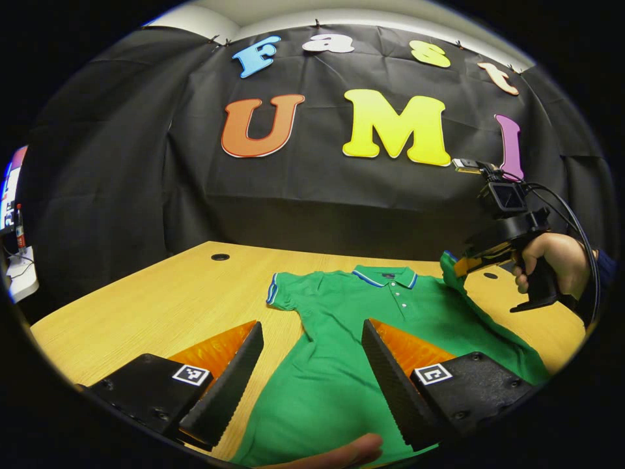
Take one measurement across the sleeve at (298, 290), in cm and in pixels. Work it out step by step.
Actual size: about 9.5 cm
Endpoints: (267, 291), (317, 290)
Apparent size = sqrt((317 - 267)^2 + (291 - 290)^2) = 50 px
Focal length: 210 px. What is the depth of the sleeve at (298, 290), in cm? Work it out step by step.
Distance from the camera = focal length * actual size / apparent size = 210 * 9.5 / 50 = 39.9 cm
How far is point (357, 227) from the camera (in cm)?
60.4
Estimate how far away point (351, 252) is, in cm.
63.4
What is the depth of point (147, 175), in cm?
53.4
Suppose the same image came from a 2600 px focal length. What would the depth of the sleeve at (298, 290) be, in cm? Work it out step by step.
Distance from the camera = focal length * actual size / apparent size = 2600 * 9.5 / 50 = 494.0 cm
